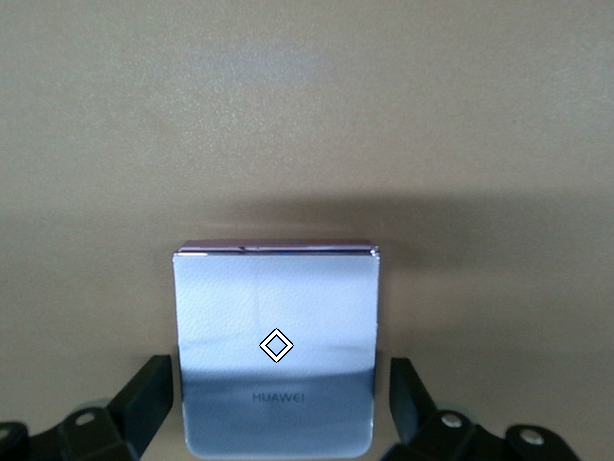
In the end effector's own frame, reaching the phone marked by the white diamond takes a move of 1 millimeter to the left, 23 millimeters up and 30 millimeters back.
